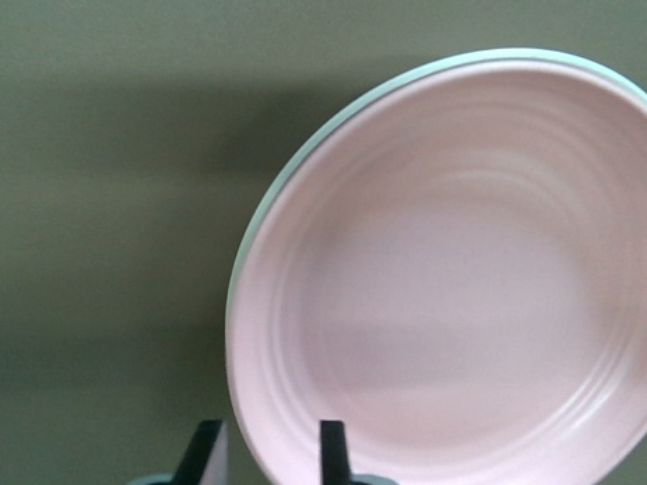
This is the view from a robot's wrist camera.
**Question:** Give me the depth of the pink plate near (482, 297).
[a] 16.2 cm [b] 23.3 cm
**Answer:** [b] 23.3 cm

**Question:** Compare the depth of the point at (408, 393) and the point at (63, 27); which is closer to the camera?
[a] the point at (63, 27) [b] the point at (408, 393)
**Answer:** [a] the point at (63, 27)

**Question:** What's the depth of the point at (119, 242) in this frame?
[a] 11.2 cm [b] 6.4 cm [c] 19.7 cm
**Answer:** [c] 19.7 cm

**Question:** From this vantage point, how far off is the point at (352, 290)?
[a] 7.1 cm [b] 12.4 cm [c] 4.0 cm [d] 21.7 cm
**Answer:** [d] 21.7 cm

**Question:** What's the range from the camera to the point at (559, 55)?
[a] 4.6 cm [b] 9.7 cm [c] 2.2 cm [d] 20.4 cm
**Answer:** [d] 20.4 cm

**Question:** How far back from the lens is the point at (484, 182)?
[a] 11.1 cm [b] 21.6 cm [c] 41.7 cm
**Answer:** [b] 21.6 cm

